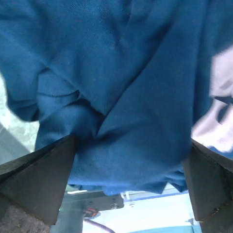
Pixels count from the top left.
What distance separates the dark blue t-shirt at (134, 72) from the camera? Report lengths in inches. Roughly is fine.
Roughly 5 inches from the viewpoint.
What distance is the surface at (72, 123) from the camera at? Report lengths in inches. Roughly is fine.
Depth: 5 inches.
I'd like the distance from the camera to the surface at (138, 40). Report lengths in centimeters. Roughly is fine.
The surface at (138, 40) sits about 11 centimeters away.
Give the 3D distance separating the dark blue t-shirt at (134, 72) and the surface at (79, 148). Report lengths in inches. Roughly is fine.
Close to 3 inches.
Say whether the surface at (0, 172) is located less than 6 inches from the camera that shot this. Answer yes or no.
yes
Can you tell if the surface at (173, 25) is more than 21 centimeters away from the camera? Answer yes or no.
no
